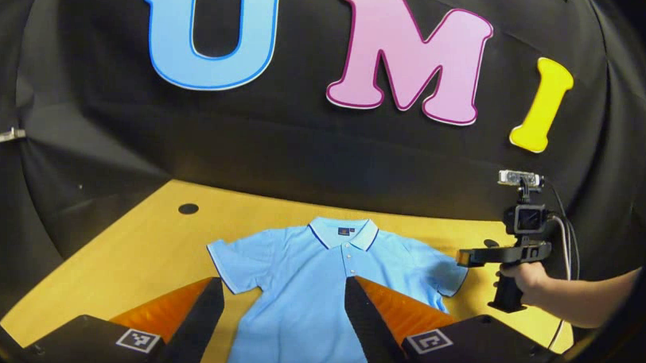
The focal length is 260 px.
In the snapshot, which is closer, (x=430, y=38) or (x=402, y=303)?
(x=402, y=303)

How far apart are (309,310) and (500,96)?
63.9 centimetres

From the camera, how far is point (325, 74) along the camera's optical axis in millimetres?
456

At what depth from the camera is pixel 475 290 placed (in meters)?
0.428

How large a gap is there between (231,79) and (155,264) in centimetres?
44.7

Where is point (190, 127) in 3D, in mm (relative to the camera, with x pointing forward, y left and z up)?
(538, 310, 143)

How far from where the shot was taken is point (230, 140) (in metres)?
0.562

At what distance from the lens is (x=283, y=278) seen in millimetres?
436

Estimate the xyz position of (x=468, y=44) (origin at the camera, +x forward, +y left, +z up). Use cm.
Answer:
(40.5, -32.2, 31.7)

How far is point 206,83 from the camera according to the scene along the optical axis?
1.485ft

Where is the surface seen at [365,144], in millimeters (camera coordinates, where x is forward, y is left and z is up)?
(546, -93, 90)

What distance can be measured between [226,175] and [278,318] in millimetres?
445

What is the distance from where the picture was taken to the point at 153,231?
19.12 inches

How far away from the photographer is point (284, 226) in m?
0.598

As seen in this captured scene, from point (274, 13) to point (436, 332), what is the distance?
537mm

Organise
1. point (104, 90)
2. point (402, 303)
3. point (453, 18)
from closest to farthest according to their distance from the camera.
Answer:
point (402, 303) < point (453, 18) < point (104, 90)

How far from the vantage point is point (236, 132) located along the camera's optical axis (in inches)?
21.45

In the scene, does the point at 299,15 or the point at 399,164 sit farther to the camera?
the point at 399,164

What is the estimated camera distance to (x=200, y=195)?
65.9 centimetres

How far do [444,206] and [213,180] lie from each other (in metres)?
0.644

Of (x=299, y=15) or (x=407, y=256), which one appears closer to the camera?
(x=299, y=15)

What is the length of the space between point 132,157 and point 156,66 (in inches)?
13.29

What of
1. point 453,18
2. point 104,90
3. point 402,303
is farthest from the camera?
point 104,90
